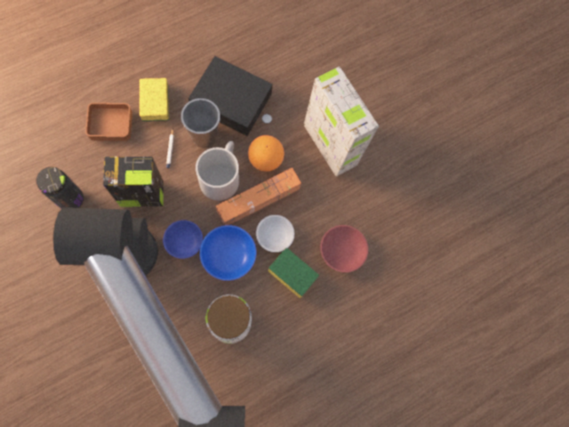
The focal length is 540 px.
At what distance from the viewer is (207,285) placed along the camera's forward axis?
1.191 meters

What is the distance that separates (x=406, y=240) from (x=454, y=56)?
0.514m

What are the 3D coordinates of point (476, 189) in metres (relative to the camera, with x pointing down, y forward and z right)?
(-0.057, 1.297, 0.463)

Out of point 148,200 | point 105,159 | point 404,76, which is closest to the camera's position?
point 105,159

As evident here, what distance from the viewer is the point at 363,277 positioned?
1220 millimetres

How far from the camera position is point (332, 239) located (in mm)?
1233

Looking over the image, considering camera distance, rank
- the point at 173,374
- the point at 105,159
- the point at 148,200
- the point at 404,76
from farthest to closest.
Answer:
the point at 404,76, the point at 148,200, the point at 105,159, the point at 173,374

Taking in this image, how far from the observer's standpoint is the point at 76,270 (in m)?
1.180

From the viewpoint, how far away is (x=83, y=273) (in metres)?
1.179

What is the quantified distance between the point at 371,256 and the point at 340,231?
0.295 feet

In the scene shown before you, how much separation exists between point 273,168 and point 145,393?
0.557 m

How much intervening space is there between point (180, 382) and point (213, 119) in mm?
609

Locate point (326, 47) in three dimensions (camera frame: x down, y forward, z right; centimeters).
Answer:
(-42.3, 137.3, 10.8)

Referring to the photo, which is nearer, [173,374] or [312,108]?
[173,374]

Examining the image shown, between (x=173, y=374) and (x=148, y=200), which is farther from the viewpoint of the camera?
(x=148, y=200)

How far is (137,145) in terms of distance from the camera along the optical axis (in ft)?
4.156

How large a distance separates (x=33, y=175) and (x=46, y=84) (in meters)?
0.230

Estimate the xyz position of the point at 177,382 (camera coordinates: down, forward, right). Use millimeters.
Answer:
(276, 882, -175)

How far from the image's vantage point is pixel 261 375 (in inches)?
45.19

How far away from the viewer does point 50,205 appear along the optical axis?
1214 millimetres

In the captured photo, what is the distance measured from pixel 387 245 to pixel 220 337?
44.8cm

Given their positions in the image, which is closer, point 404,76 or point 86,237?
point 86,237

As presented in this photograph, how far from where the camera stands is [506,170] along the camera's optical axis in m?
1.316
